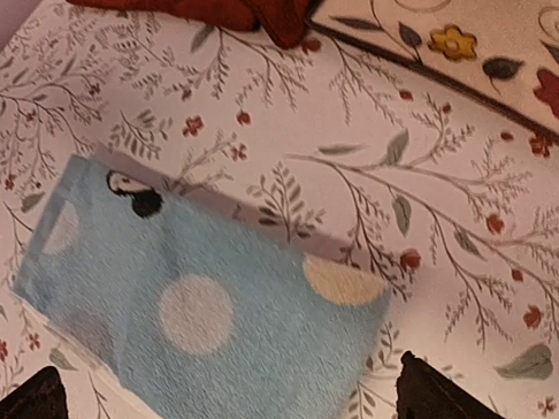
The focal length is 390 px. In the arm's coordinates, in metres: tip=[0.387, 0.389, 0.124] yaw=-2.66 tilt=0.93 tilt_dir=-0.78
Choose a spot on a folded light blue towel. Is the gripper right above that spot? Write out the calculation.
Folded light blue towel: at (203, 319)
Going straight down, the gripper lands at: (306, 371)
Gap right in the image ≈ -0.057 m
Gap up in the image ≈ 0.031 m
Image right, in the arm's axes = (cos(yaw), sin(yaw)) = (cos(-2.66), sin(-2.66)) = (-0.886, -0.463)
Image up, in the arm's axes = (-sin(yaw), cos(yaw)) = (0.463, -0.886)
Move = gap right × image right + gap up × image up = -0.057 × (-0.886, -0.463) + 0.031 × (0.463, -0.886) = (0.065, -0.001) m
New position = tip + move = (0.387, 0.389) + (0.065, -0.001) = (0.452, 0.388) m
Distance to move = √(0.065² + (-0.001)²) = 0.065 m
Lined up (within 0.02 m)? 0.065 ≥ 0.02, so no
